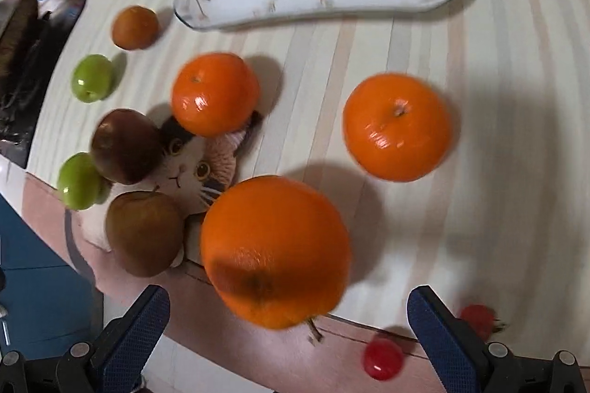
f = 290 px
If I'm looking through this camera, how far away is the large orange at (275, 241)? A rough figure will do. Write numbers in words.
Thirteen centimetres

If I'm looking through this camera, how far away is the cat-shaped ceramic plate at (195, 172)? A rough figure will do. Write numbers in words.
Twenty-three centimetres

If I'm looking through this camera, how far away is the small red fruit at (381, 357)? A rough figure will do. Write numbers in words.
Fifteen centimetres

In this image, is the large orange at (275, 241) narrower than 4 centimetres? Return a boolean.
False

